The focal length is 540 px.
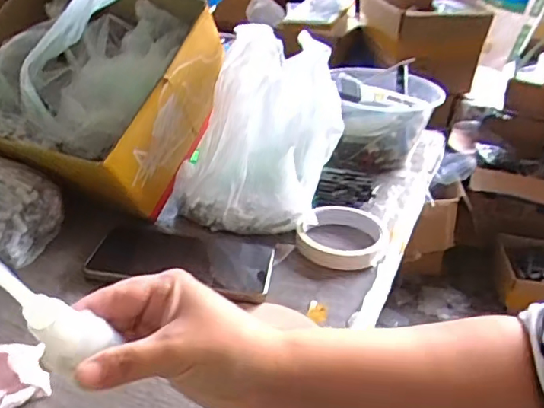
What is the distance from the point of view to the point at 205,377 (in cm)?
29.8

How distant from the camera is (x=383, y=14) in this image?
5.339ft

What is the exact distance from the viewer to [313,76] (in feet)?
1.943

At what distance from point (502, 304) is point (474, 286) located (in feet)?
0.351

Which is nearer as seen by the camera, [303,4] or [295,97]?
[295,97]

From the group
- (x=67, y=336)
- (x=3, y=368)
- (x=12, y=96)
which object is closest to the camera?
(x=67, y=336)

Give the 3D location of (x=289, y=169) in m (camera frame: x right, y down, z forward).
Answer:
(0.018, -0.036, 0.566)

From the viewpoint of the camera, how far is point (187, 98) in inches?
20.78

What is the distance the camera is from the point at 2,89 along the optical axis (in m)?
0.522

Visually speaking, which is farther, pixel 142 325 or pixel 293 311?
pixel 293 311

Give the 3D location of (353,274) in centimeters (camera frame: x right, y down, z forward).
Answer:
(7.5, 6.5, 50.5)

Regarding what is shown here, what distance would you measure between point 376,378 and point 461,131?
4.886 ft

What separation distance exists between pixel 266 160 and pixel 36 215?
232mm

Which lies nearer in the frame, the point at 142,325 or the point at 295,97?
the point at 142,325

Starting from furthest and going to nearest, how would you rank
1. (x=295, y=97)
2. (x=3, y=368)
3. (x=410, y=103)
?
(x=410, y=103) > (x=295, y=97) > (x=3, y=368)

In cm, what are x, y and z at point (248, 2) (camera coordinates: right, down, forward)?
(-9.4, -80.0, 215.9)

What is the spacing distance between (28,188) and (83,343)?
10.35 inches

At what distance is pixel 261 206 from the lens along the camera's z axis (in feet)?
1.783

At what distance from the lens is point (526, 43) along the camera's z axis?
6.957ft

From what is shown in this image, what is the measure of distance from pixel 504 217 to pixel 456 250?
165 millimetres

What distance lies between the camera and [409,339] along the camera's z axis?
13.97 inches

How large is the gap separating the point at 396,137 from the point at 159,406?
444mm

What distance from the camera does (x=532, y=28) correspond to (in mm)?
2082
